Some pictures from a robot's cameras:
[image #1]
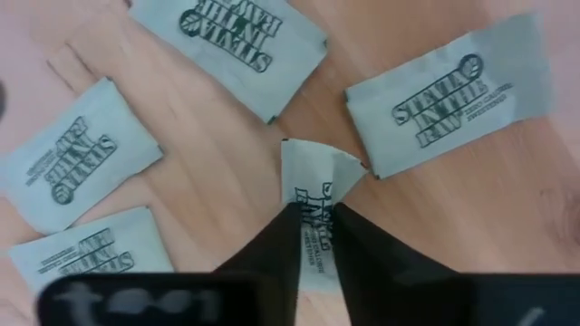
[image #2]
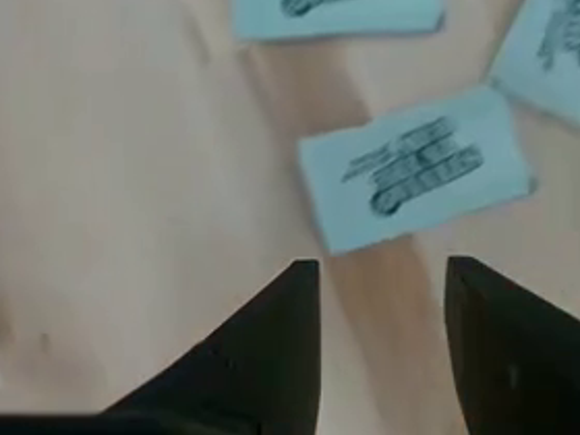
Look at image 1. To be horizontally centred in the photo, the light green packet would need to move left.
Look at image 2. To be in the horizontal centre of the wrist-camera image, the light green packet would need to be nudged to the left.
